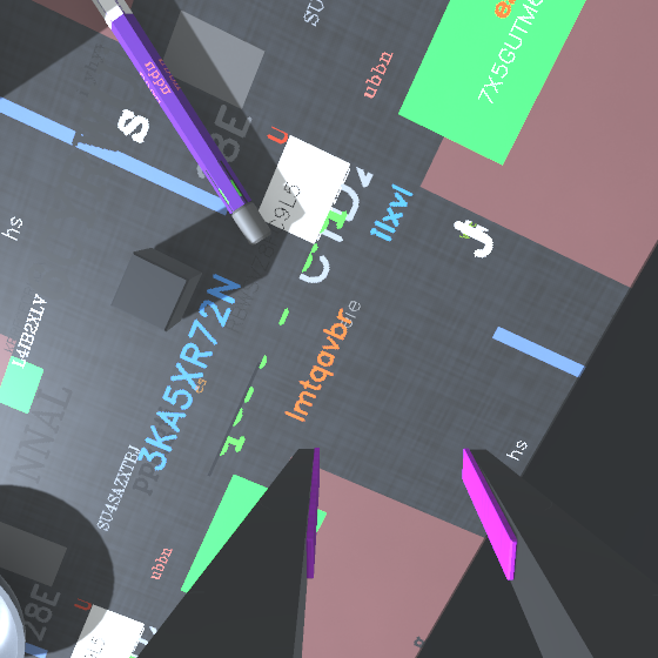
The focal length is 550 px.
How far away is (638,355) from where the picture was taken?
2.450 ft

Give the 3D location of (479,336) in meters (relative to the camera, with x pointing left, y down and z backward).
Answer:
(-0.062, 0.003, -0.226)

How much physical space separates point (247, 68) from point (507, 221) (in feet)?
0.376

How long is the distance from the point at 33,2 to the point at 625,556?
2.347 ft

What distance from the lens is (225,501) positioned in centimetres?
24.2

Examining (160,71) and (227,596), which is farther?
(160,71)

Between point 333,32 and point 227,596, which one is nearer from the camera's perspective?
point 227,596

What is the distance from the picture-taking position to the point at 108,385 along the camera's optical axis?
0.231 metres

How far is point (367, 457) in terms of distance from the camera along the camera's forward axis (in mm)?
238

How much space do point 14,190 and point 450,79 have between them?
17.2 centimetres

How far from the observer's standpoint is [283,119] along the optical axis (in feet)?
0.682

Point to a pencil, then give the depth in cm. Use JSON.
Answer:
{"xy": [183, 118], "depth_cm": 19.9}

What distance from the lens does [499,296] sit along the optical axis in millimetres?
222

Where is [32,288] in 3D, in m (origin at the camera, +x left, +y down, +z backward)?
(0.120, -0.016, -0.222)

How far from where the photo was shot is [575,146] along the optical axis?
0.210m

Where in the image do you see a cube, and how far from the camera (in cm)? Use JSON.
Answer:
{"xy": [155, 288], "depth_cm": 20.0}

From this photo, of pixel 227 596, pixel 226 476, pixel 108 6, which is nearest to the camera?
pixel 227 596

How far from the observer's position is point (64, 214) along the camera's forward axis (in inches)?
8.48

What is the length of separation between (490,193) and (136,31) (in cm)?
14.2
